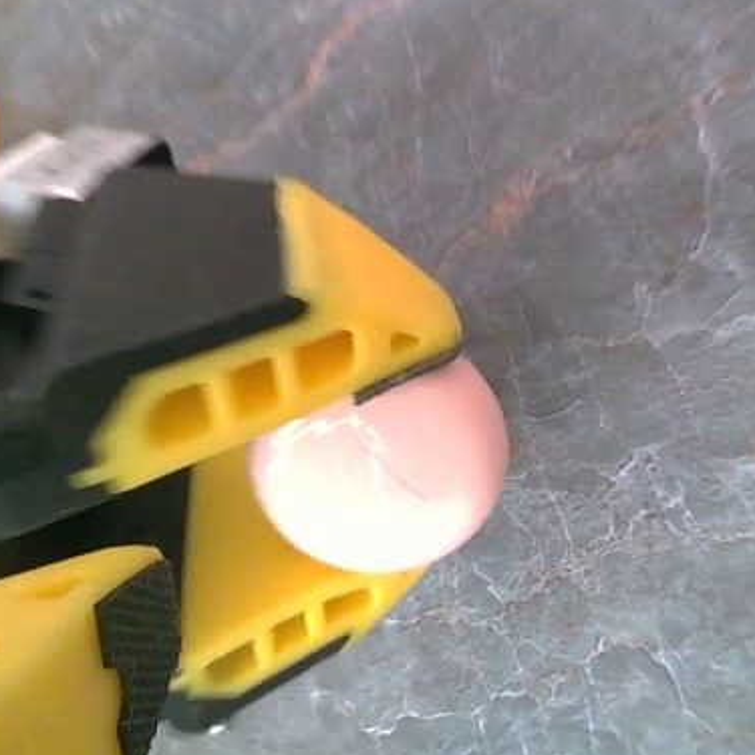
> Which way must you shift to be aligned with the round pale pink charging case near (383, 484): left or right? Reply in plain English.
The round pale pink charging case? left.
